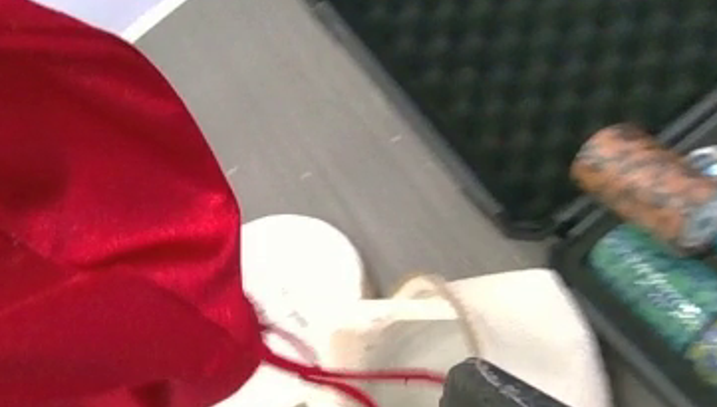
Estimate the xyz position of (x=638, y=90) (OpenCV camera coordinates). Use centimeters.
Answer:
(15.3, -6.2, 52.1)

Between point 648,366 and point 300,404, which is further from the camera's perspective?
point 300,404

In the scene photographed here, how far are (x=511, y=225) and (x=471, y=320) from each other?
64 millimetres

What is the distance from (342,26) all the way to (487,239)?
170 millimetres

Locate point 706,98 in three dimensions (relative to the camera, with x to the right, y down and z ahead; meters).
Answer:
(0.186, -0.056, 0.512)

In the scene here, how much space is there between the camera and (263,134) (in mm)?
702

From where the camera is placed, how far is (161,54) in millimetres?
805

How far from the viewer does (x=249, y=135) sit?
0.706 metres

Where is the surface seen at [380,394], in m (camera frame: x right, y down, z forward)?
(0.012, 0.116, 0.527)

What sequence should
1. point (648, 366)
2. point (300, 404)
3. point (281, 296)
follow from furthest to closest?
point (281, 296) > point (300, 404) > point (648, 366)

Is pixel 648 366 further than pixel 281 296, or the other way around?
pixel 281 296

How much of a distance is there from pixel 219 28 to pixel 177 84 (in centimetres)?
6.4

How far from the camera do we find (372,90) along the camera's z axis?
67.7 cm

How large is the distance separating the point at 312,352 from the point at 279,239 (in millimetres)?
98

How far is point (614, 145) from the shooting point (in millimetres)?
466

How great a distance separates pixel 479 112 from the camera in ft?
1.715

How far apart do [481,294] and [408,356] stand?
0.065 metres

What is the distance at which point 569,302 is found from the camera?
47.1 centimetres

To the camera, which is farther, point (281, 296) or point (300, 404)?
point (281, 296)

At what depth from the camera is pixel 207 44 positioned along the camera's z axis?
0.784 meters

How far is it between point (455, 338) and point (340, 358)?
67 mm

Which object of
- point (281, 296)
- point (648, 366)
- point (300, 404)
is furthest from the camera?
point (281, 296)

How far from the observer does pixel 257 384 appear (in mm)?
580
